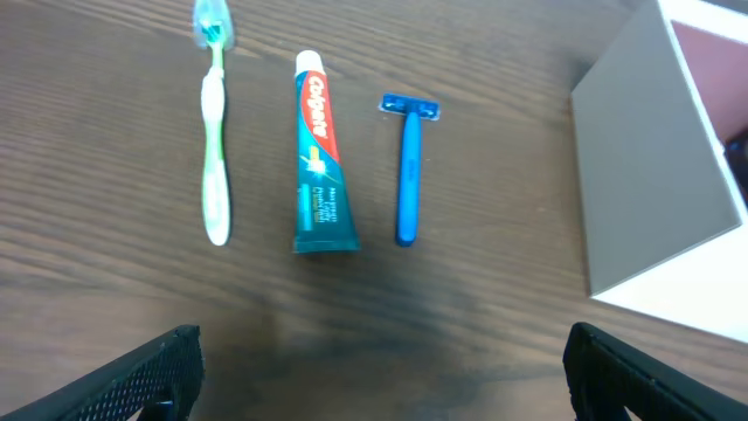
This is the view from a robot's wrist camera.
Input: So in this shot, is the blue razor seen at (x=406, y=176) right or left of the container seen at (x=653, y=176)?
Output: left
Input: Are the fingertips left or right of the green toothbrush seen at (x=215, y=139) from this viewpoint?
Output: right
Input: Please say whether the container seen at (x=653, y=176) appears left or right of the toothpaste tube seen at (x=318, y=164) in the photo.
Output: right
